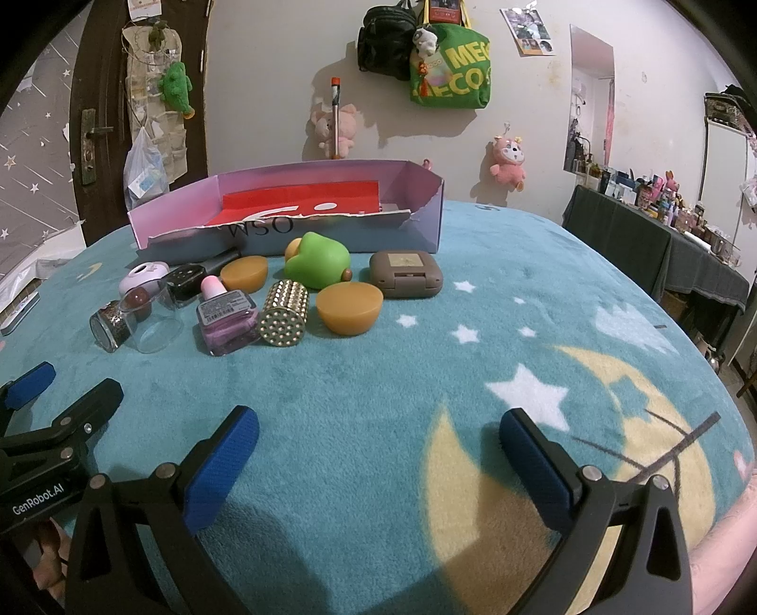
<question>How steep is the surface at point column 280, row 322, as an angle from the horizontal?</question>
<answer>79°.</answer>
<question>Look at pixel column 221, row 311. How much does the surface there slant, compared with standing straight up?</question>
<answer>89°.</answer>
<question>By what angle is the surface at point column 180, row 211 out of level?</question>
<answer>86°.</answer>
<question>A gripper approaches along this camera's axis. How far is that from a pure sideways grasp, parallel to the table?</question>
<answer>33°.</answer>
